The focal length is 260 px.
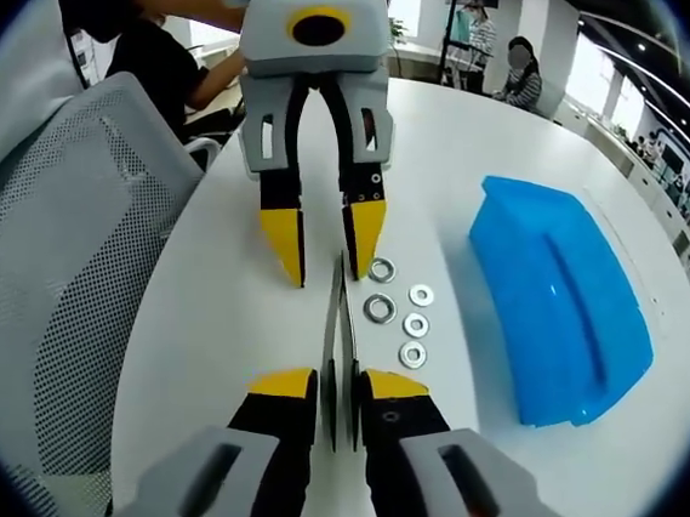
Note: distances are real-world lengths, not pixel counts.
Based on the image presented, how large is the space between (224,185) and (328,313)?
6.41 inches

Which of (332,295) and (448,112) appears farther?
(448,112)

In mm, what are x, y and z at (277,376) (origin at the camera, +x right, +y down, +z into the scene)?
(-28, 49, 95)

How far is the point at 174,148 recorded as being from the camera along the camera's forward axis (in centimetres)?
19.8

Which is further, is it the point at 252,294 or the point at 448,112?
the point at 448,112

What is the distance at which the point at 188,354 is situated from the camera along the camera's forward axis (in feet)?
0.395

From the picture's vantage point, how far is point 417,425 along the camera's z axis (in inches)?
2.57

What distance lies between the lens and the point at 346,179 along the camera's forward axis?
0.137 m

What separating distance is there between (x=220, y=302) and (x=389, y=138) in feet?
0.466

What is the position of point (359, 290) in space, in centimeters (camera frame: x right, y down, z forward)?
(0.9, 2.0, 15.6)

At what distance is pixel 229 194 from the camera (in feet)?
0.684

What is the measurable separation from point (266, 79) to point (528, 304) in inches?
7.71

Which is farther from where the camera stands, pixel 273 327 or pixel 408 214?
pixel 408 214

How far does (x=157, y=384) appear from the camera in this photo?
10.6 cm

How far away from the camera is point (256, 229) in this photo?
18.3 centimetres

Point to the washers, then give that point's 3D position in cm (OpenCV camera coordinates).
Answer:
(416, 325), at (4.2, 4.0, 14.3)

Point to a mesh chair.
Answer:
(61, 274)

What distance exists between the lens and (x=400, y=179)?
0.766 ft

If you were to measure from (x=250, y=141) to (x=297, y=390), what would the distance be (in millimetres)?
126
